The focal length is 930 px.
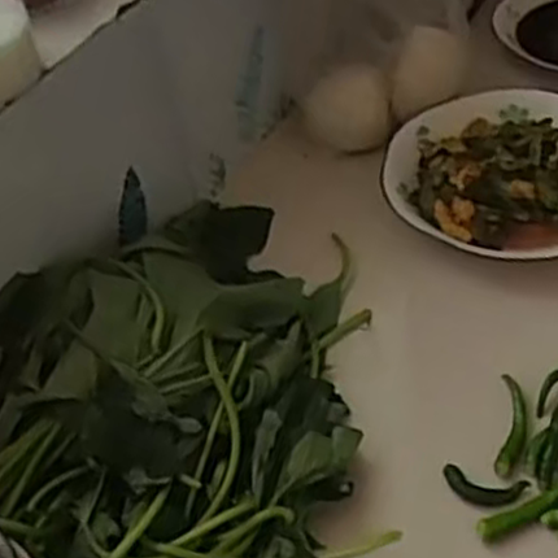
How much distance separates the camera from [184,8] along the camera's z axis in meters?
0.75

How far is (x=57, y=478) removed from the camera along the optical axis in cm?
55.2

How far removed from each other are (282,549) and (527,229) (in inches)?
13.38

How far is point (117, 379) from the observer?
583 mm

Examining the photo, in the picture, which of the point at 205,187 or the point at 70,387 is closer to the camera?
the point at 70,387

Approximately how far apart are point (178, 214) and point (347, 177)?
14.8cm

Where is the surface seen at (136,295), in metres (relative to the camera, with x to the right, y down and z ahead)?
(-0.094, 0.011, 0.634)

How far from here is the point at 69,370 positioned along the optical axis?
59.2cm

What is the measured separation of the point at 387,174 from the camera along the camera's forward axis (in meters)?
0.79

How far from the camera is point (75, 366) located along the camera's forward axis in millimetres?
592

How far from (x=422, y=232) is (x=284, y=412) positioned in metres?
0.20

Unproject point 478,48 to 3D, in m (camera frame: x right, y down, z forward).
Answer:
(0.184, -0.213, 0.853)

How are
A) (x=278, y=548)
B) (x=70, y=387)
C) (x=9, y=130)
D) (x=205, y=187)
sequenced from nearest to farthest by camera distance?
(x=278, y=548) < (x=70, y=387) < (x=9, y=130) < (x=205, y=187)

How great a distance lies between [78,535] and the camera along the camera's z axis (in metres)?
0.54

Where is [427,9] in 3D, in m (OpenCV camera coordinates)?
(0.129, -0.234, 0.805)

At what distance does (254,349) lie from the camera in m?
0.64

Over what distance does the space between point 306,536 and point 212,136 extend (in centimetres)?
38.1

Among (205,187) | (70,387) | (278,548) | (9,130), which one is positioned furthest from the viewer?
(205,187)

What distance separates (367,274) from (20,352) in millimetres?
271

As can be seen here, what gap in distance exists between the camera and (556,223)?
2.413 feet

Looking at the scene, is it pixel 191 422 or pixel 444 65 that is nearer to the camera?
pixel 191 422

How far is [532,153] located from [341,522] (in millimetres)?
370

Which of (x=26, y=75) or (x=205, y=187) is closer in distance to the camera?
(x=26, y=75)
